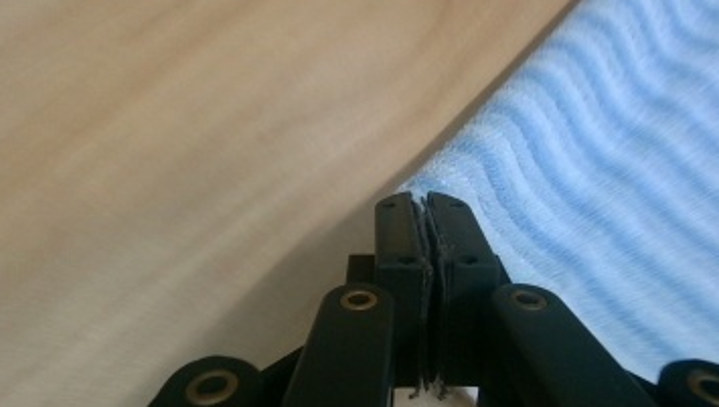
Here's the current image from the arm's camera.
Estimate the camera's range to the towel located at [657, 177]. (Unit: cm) 14.7
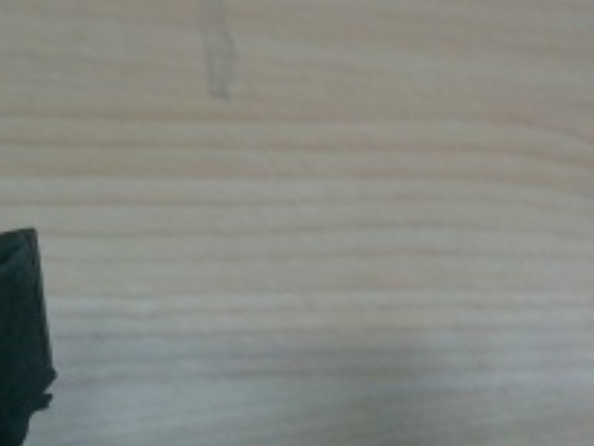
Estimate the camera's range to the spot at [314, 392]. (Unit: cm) 12.6
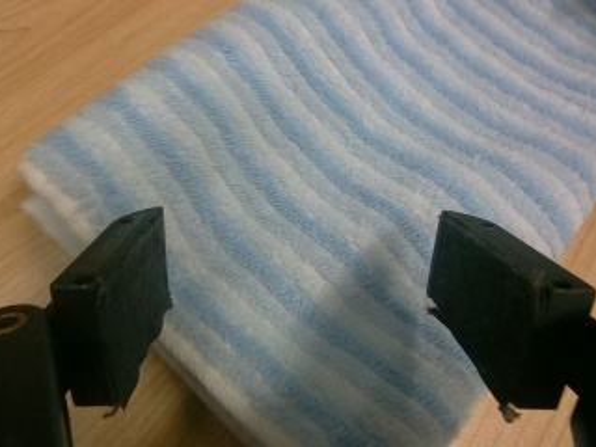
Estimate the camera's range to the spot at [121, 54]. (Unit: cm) 14.8
